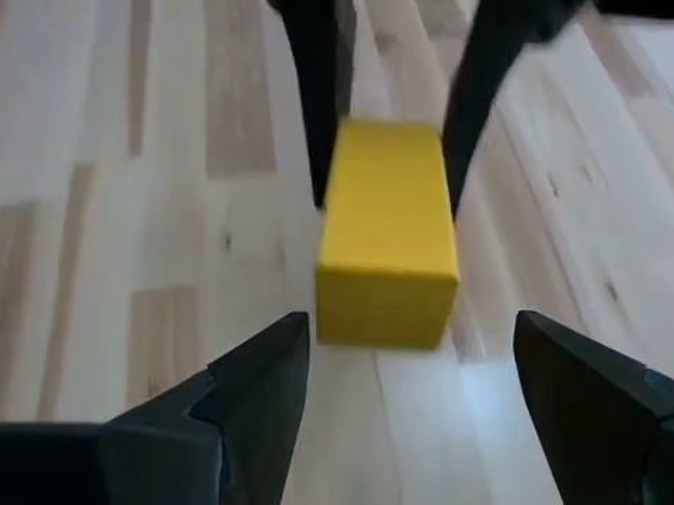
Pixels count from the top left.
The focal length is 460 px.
[INFO] the spot at pixel [472, 375] depth (from camera) (centimeters): 23.9
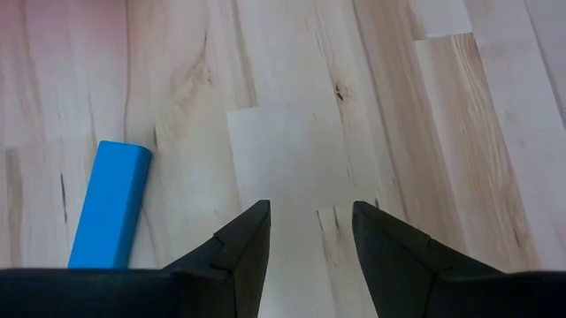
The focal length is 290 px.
[INFO] the spot at pixel [523, 132] depth (from camera) (centimeters): 18.8
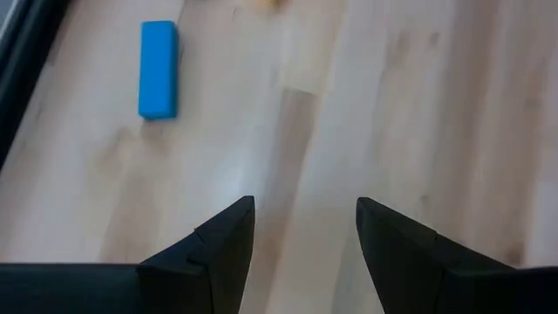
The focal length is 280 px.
[INFO] the spot at pixel [493, 233] depth (from camera) (centimeters): 20.9
